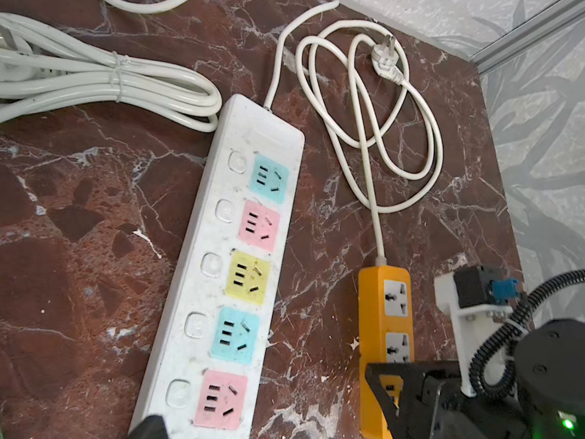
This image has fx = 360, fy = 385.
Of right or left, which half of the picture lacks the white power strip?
right
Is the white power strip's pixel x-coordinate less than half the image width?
yes
